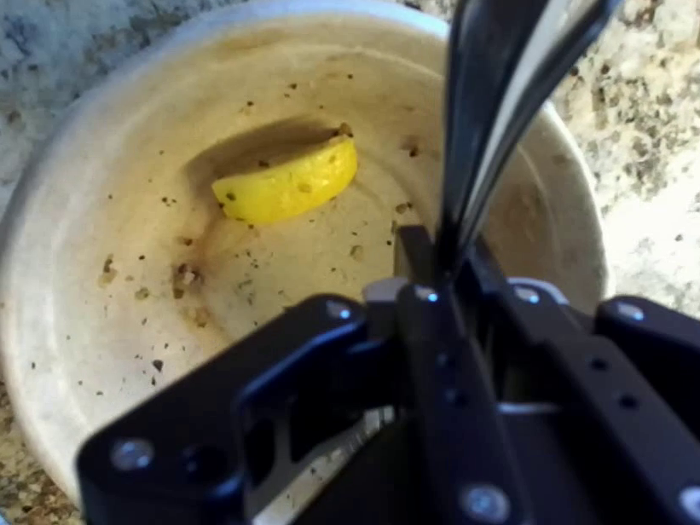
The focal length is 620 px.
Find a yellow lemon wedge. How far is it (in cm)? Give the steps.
Position in the image: (292, 181)
Opposite edges: (223, 212), (356, 154)
Size in pixels = √((356 − 223)² + (212 − 154)²) = 145 px
Physical size ≈ 5.6 cm
Distance = focal length × physical size / size in pixels = 620 × 5.6 / 145 = 23.9 cm
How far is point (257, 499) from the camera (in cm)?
9.2
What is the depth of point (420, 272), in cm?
13.9
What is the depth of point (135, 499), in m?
0.08
